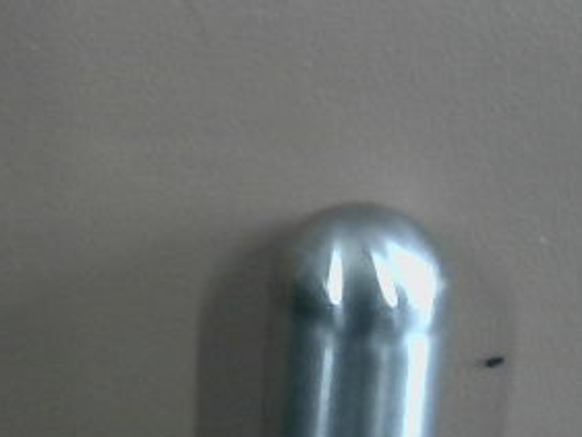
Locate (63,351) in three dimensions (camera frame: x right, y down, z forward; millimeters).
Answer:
(-36, 21, 151)

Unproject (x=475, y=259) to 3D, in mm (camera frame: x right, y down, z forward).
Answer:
(27, 6, 143)

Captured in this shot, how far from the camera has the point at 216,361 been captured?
15.1cm

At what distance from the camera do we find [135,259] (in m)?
0.145

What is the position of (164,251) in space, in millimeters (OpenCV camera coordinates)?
(-19, 5, 144)

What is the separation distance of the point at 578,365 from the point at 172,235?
0.211 feet

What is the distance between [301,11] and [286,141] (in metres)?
0.019

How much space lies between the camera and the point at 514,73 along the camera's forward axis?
13.3cm

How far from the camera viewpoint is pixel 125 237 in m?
0.144

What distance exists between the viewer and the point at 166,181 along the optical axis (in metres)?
0.140

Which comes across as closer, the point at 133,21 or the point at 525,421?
the point at 133,21

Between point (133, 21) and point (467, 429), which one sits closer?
point (133, 21)

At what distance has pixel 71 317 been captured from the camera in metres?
0.149

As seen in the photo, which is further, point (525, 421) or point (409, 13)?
point (525, 421)

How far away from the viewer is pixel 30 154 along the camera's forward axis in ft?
0.457

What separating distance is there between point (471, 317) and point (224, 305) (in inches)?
1.46

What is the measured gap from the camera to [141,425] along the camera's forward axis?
0.155m

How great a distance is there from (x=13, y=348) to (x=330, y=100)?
0.064m

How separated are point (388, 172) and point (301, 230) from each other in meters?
0.015

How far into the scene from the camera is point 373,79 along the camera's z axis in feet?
0.439

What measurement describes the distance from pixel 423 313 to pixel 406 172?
2.1cm
